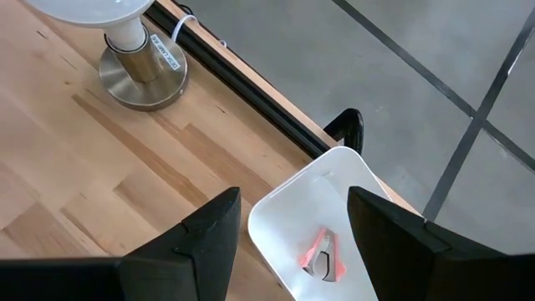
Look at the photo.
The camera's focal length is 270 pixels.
How far should I advance the hand so its fingertips are level with the pink-red staple remover seen at (322, 256), in mm? Answer in JSON.
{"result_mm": 147}
Distance and direction, both horizontal and vertical, from the gripper's aim to the pink-red staple remover seen at (322, 256), in mm? Answer in JSON. Count left and down as positive.
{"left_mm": -45, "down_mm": 163}
